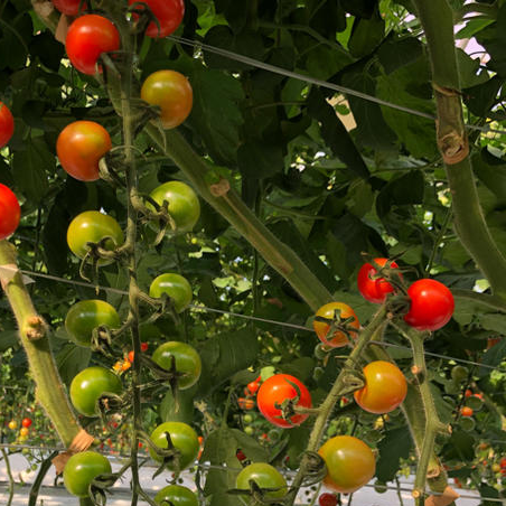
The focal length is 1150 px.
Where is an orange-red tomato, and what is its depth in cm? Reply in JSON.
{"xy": [381, 387], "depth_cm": 57.5}
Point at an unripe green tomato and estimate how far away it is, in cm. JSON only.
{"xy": [90, 319], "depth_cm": 54.3}
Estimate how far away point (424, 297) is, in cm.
60.4
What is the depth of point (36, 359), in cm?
53.5
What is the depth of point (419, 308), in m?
0.605
